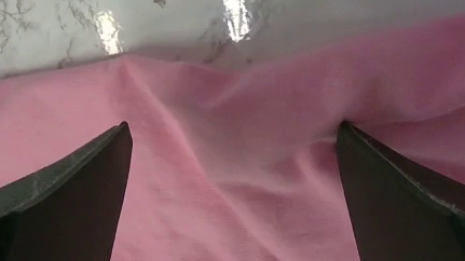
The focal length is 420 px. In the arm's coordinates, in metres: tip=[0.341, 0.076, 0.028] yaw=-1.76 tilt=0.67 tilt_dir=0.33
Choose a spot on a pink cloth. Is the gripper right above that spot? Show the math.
Pink cloth: at (236, 245)
Going straight down, the gripper lands at: (242, 127)
Offset right in the image ≈ -0.004 m
Offset up in the image ≈ -0.057 m
Image right, in the arm's axes = (cos(yaw), sin(yaw)) = (cos(-1.76), sin(-1.76)) = (-0.188, -0.982)
Image up, in the arm's axes = (-sin(yaw), cos(yaw)) = (0.982, -0.188)
Move = offset right * image right + offset up * image up = -0.004 * (-0.188, -0.982) + (-0.057) * (0.982, -0.188) = (-0.055, 0.015) m
New position = tip + move = (0.341, 0.076) + (-0.055, 0.015) = (0.286, 0.091) m
Distance to move = sqrt((-0.055)^2 + 0.015^2) = 0.057 m
Lined up (within 0.02 m)? 0.057 >= 0.02, so no
